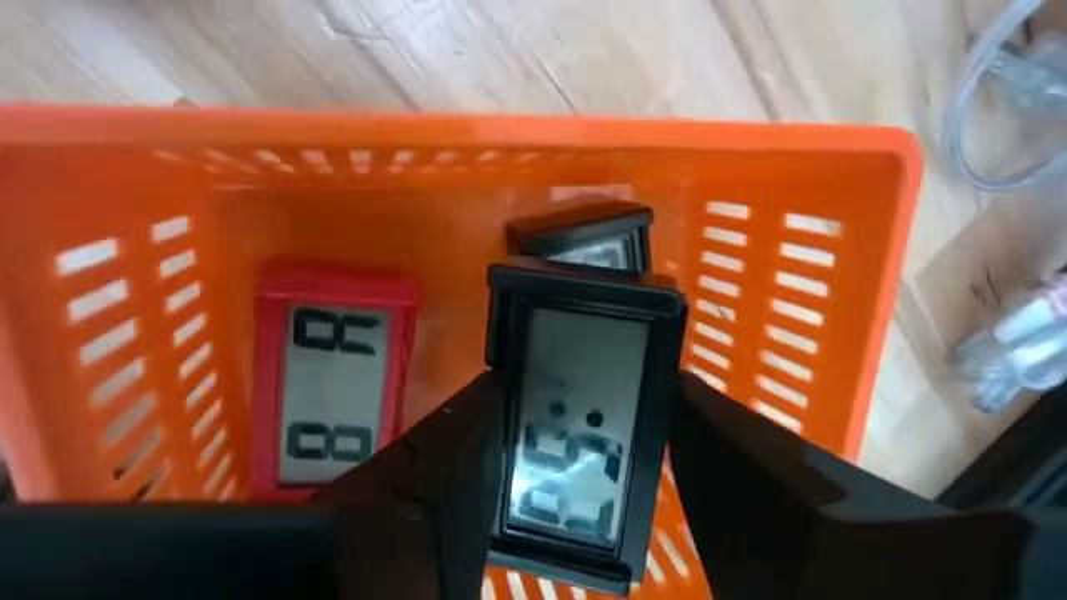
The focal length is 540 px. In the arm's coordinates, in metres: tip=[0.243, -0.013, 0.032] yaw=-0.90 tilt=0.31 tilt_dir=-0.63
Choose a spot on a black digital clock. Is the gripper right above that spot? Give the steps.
Black digital clock: pixel (574, 424)
Where the gripper would land: (584, 393)
Offset right in the image: about -0.005 m
Offset up in the image: about -0.001 m
Image right, in the arm's axes = (cos(yaw), sin(yaw)) = (cos(-0.90), sin(-0.90)) = (0.622, -0.783)
Image up, in the arm's axes = (-sin(yaw), cos(yaw)) = (0.783, 0.622)
Move = offset right * image right + offset up * image up = -0.005 * (0.622, -0.783) + (-0.001) * (0.783, 0.622) = (-0.004, 0.003) m
New position = tip + move = (0.243, -0.013) + (-0.004, 0.003) = (0.239, -0.010) m
Distance to move = sqrt((-0.004)^2 + 0.003^2) = 0.005 m
Lined up (within 0.02 m)? 0.005 < 0.02, so yes
